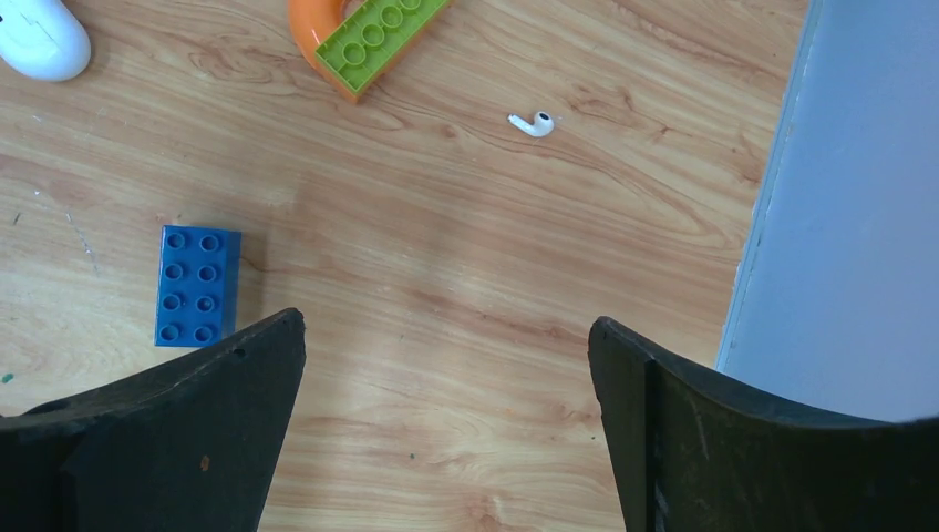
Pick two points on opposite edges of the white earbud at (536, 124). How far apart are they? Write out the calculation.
Real size: about 2.9 cm
Endpoints: (513, 124), (554, 124)
Size in the image = 554 - 513 = 41 px
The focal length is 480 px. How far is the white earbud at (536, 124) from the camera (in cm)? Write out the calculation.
Depth = focal length * real size / size in the image = 480 * 2.9 / 41 = 34.0 cm
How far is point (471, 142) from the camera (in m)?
0.325
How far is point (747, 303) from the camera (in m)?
0.408
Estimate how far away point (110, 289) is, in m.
0.272
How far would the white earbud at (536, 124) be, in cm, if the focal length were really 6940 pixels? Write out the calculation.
Depth = focal length * real size / size in the image = 6940 * 2.9 / 41 = 490.9 cm
